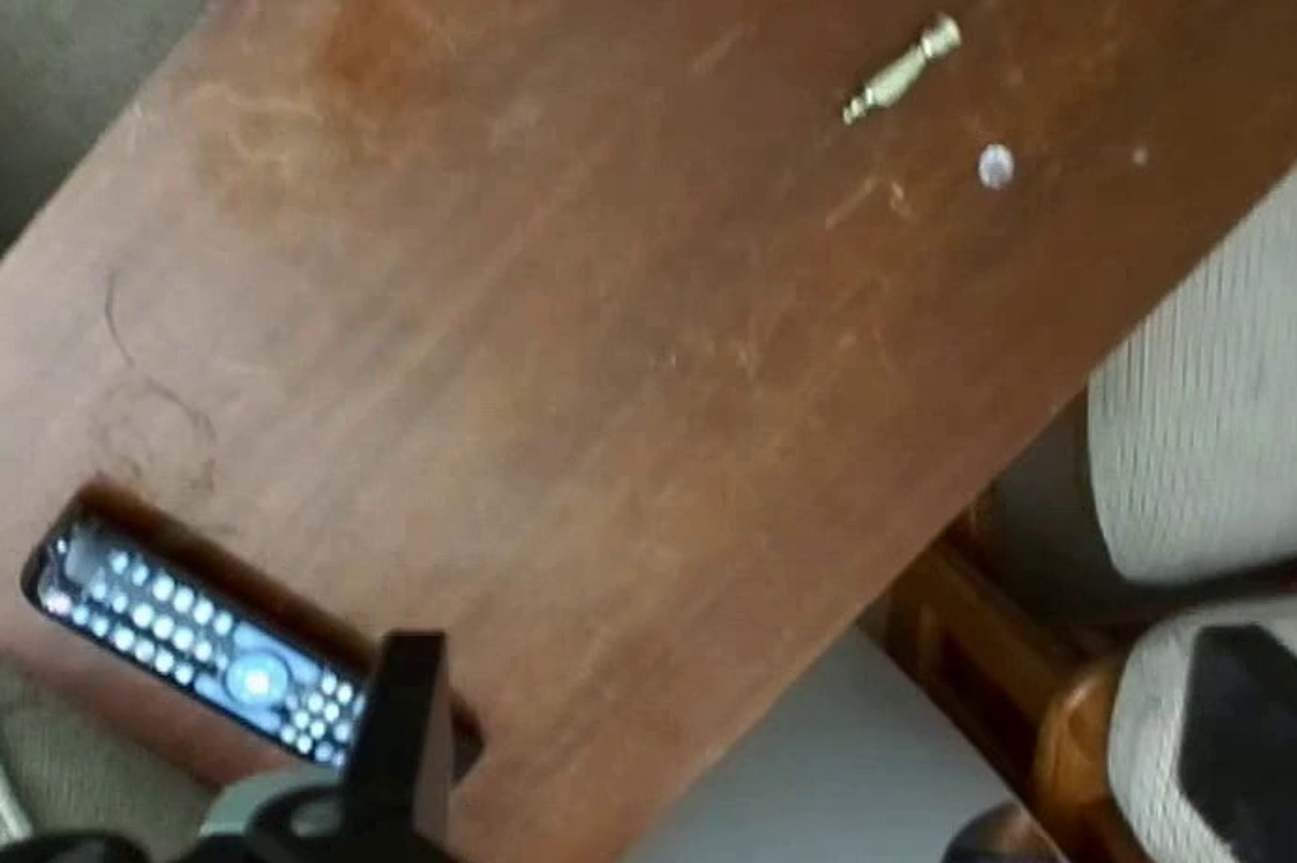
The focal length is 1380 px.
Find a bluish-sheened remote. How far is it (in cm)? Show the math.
Location: (109, 588)
Opposite edges: (175, 685), (228, 596)
Apparent size = sqrt((228 - 175)**2 + (685 - 596)**2) = 104 px
Actual size ~ 4.4 cm
Depth = focal length * actual size / apparent size = 1380 * 4.4 / 104 = 58.4 cm
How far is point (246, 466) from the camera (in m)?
0.576
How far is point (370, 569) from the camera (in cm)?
60.3
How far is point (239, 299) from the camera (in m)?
0.552
